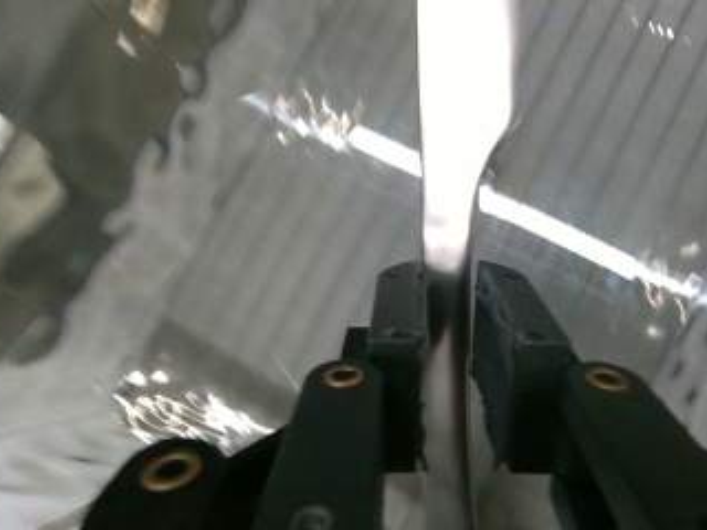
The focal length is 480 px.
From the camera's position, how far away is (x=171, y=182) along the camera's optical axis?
17.4 cm

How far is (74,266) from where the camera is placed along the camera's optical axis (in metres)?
0.177

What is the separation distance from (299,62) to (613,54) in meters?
0.106

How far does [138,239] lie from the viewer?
0.571ft

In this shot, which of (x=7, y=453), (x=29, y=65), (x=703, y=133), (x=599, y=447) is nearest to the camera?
(x=599, y=447)

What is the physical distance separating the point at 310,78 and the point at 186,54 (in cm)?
4.8

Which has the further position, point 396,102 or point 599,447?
point 396,102

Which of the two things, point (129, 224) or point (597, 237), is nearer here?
point (597, 237)

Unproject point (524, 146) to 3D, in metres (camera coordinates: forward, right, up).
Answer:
(0.151, 0.056, 0.038)

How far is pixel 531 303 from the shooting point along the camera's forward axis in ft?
0.266

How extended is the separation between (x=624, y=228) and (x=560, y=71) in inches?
2.19

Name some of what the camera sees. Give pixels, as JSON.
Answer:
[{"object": "knife", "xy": [462, 100]}]

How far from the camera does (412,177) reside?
0.515ft

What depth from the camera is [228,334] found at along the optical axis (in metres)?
0.163

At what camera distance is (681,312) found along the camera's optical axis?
0.134m

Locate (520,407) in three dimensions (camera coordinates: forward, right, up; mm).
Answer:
(70, 25, -21)

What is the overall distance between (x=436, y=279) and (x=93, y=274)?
0.436 ft

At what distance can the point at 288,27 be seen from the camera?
0.174m
